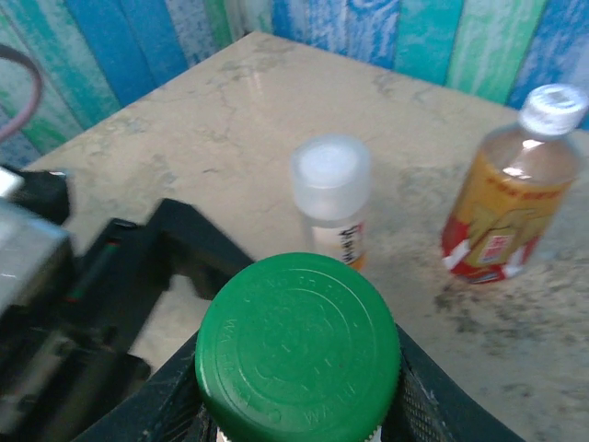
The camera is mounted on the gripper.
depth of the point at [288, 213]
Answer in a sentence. The depth is 16.8 inches.
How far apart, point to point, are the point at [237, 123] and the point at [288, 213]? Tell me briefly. Roughly 8.0 inches in a straight line.
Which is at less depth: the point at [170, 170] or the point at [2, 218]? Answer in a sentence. The point at [2, 218] is closer.
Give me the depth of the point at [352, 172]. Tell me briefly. Maybe 9.7 inches.
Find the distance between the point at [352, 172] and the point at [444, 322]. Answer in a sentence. My estimate is 6.9 inches.
